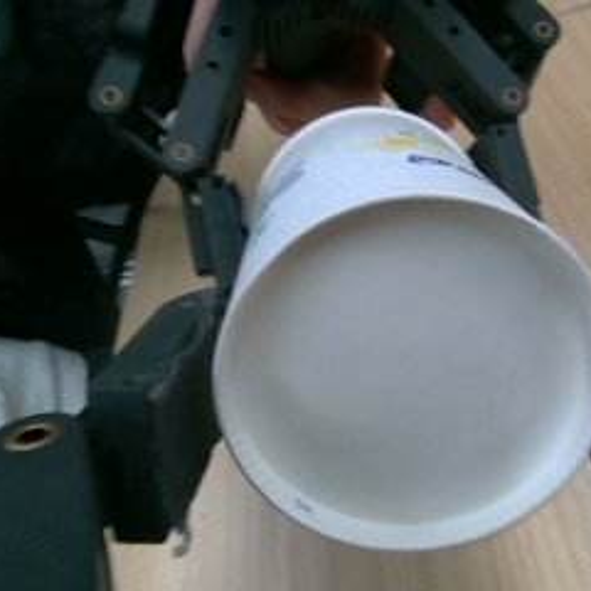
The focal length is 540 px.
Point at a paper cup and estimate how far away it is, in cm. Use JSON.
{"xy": [417, 363], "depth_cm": 7.3}
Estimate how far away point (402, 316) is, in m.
0.071
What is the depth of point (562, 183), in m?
0.282
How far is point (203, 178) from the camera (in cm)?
13.4
